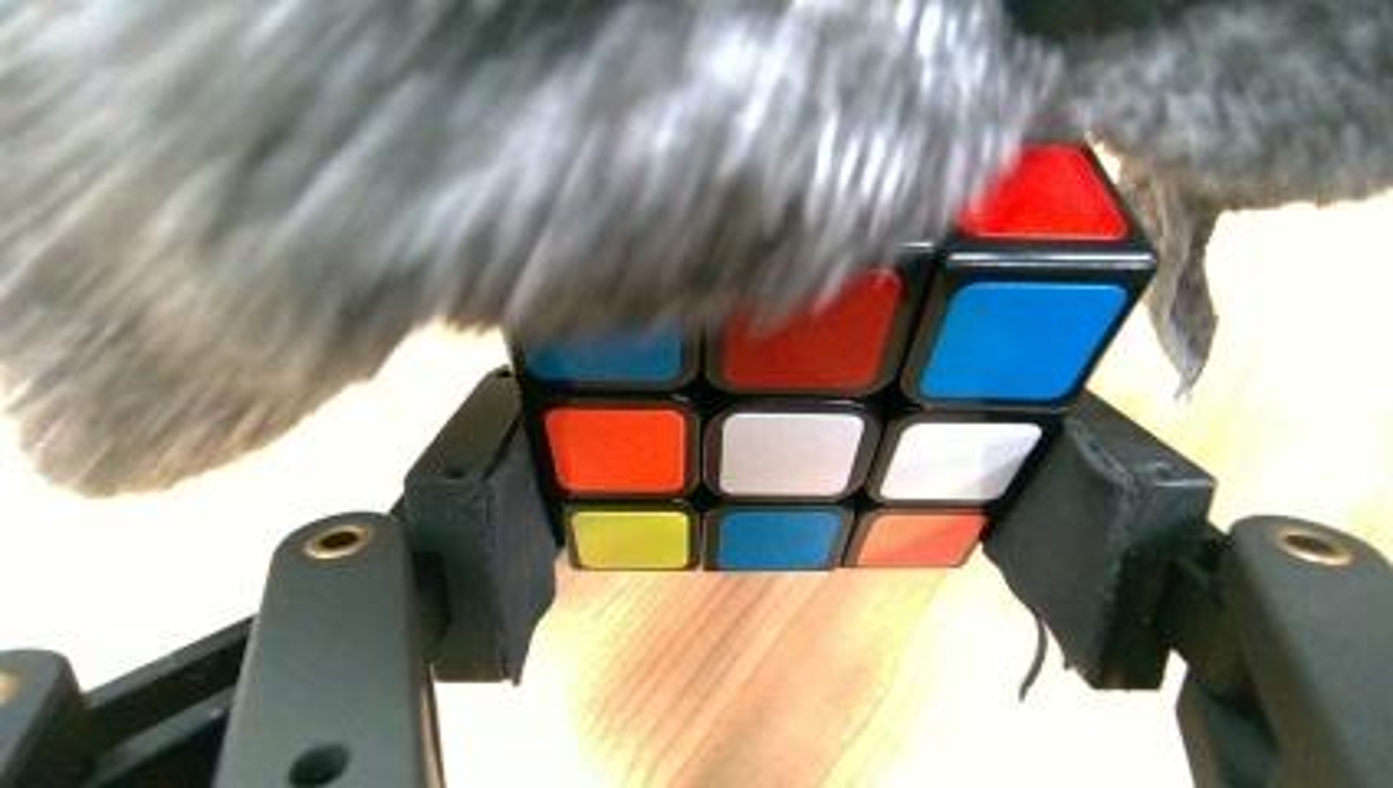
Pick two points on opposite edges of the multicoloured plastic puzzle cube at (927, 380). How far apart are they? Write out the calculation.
Physical size ≈ 7.1 cm
Opposite edges: (553, 523), (1130, 304)
Size in pixels = √((1130 − 553)² + (523 − 304)²) = 617 px
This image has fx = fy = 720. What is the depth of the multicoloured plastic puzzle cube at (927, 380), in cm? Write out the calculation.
Depth = focal length × physical size ÷ size in pixels = 720 × 7.1 ÷ 617 = 8.3 cm
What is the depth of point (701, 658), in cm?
14.3
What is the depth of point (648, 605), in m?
0.149
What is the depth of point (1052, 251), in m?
0.067
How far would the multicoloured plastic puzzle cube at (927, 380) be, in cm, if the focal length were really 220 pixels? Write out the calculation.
Depth = focal length × physical size ÷ size in pixels = 220 × 7.1 ÷ 617 = 2.5 cm
